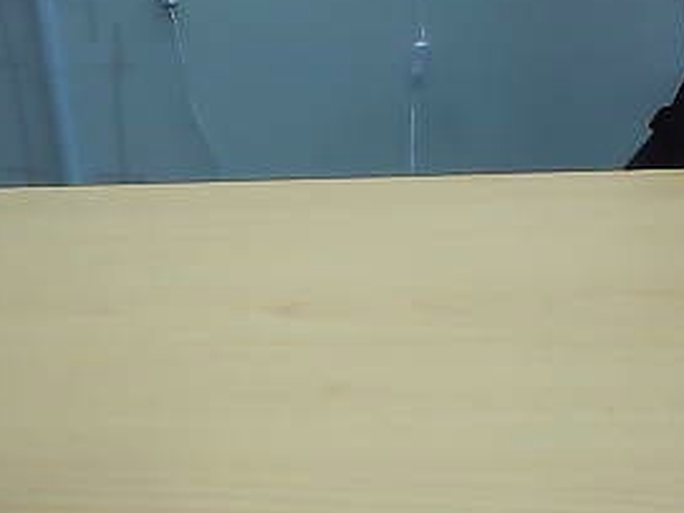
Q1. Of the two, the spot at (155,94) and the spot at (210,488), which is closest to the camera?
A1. Comparing the spot at (155,94) and the spot at (210,488), the smaller distance from the camera belongs to the spot at (210,488).

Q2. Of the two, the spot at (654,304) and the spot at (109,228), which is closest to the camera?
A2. Comparing the spot at (654,304) and the spot at (109,228), the smaller distance from the camera belongs to the spot at (654,304).

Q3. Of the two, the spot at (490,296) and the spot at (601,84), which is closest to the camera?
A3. Comparing the spot at (490,296) and the spot at (601,84), the smaller distance from the camera belongs to the spot at (490,296).

